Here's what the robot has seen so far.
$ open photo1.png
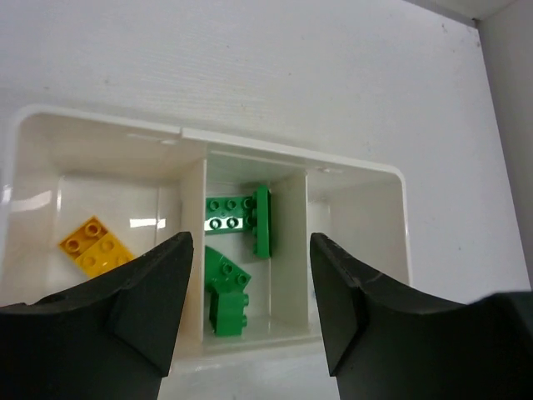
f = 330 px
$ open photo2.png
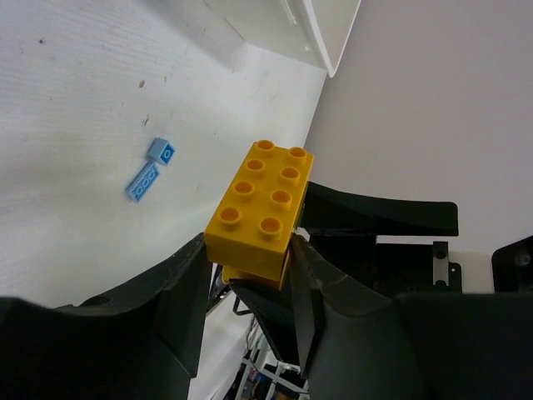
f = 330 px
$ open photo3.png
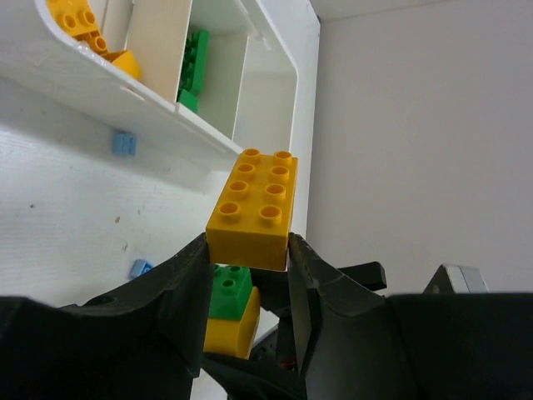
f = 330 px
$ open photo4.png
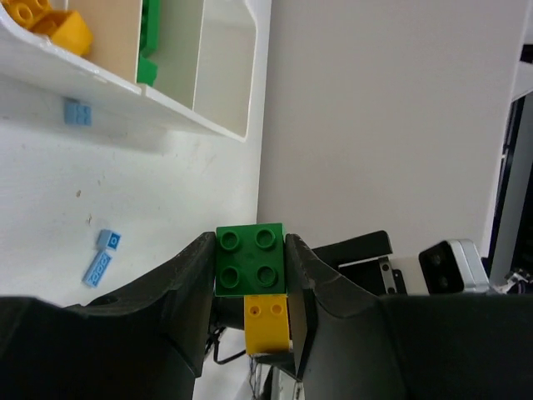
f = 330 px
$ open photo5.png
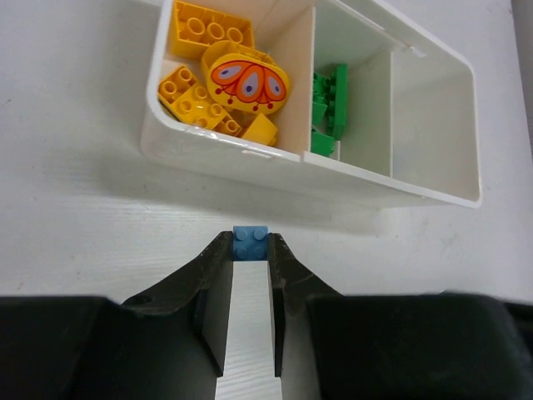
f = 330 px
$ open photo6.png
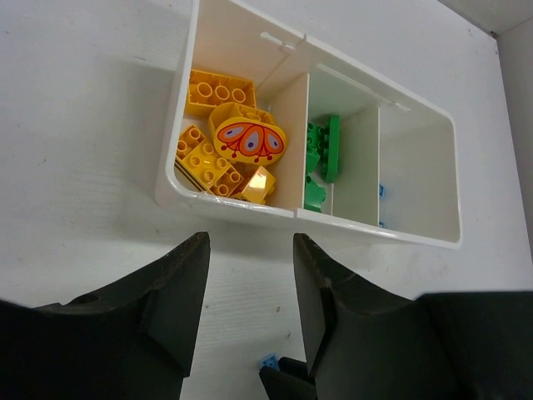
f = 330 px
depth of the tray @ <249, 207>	0.199 m
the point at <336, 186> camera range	0.349 m
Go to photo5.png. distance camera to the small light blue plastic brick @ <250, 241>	0.150 m
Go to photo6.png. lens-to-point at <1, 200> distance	0.210 m
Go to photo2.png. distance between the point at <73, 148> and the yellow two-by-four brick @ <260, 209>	0.125 m
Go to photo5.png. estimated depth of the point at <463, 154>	0.299 m
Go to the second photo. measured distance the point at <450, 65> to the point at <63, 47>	0.720 m
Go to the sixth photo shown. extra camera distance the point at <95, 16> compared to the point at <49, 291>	0.044 m
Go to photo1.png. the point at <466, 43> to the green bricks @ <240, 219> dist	0.555 m
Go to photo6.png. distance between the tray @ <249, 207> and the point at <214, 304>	0.115 m
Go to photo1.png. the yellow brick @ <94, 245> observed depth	0.231 m
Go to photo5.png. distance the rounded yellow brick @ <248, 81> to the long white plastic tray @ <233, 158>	0.072 m
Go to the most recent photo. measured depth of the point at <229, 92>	0.297 m
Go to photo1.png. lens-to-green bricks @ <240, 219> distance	0.294 m
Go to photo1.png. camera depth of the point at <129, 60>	0.286 m
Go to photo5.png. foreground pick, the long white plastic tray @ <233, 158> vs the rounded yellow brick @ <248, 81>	the long white plastic tray
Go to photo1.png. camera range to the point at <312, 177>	0.286 m
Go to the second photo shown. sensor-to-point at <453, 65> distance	0.658 m
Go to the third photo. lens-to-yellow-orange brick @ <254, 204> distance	0.136 m
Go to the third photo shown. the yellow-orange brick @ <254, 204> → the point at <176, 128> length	0.128 m
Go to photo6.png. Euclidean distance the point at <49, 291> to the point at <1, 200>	0.067 m
